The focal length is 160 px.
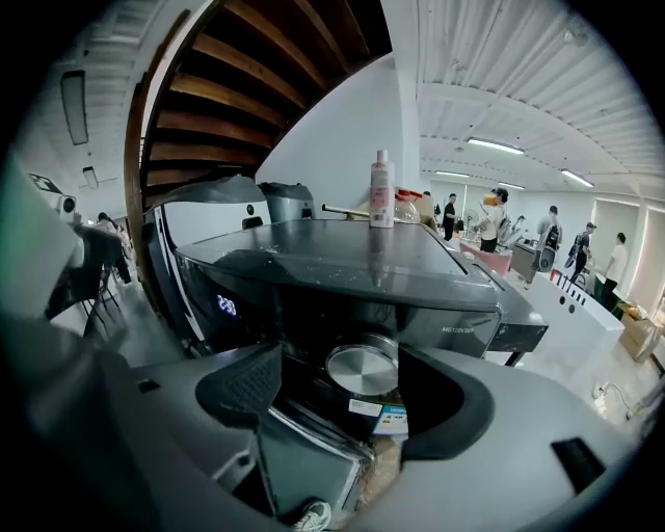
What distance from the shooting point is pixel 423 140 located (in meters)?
2.72

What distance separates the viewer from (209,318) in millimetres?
242

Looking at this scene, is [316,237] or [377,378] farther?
[316,237]

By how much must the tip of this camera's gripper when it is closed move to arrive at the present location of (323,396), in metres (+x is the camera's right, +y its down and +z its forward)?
(-0.007, 0.110, 0.060)

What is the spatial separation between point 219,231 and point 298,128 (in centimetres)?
149.0

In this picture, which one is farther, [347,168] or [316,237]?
[347,168]

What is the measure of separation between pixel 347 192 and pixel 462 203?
5.22 meters

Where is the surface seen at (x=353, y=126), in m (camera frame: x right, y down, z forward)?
(0.179, -1.324, 1.163)

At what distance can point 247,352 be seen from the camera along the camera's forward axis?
0.07m

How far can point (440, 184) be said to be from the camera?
4223mm

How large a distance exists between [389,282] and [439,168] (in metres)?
5.60

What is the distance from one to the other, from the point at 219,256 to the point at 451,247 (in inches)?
14.57

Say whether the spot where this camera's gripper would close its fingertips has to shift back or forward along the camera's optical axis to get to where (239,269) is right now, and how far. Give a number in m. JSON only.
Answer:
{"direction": "forward", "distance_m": 0.055}

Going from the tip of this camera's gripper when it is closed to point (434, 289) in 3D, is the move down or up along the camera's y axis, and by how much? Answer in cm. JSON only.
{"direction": "up", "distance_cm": 3.6}

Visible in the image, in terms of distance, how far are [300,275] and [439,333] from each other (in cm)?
12.4

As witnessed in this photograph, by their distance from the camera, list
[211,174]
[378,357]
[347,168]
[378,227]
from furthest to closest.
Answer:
1. [347,168]
2. [211,174]
3. [378,227]
4. [378,357]

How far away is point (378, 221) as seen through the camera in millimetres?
419

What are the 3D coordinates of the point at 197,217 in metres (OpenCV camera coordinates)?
(-0.527, -0.195, 0.477)

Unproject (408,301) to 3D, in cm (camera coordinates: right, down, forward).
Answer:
(5.2, 2.4, 10.3)

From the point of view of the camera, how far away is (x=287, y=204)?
1127 millimetres

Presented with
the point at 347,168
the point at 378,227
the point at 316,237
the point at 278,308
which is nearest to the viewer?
the point at 278,308

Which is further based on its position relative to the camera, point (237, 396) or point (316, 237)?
point (316, 237)

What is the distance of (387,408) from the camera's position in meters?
0.14

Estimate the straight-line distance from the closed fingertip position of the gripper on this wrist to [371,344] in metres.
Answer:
0.03

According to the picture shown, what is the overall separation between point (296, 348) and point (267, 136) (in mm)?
2002

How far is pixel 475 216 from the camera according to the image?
13.750 ft

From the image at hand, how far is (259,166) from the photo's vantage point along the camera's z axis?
157.4 cm
